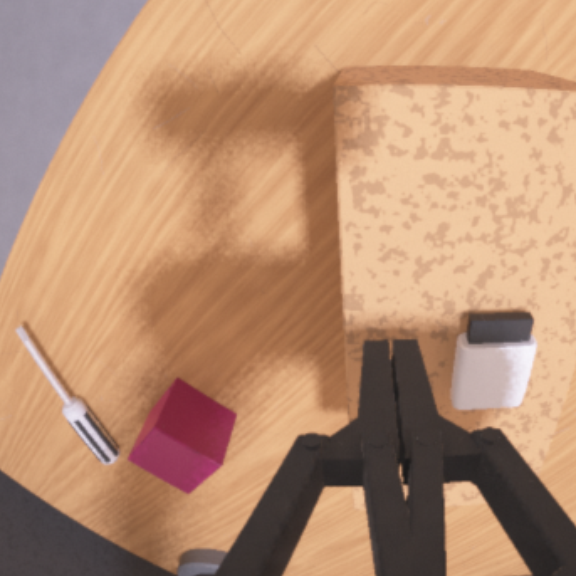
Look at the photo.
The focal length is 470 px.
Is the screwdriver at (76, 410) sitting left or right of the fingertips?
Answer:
left
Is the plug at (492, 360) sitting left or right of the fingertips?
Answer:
right
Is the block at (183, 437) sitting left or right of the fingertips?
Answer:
left
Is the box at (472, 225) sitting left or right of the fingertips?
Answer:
right
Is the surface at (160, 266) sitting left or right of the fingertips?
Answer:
left
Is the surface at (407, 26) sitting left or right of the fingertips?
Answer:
right
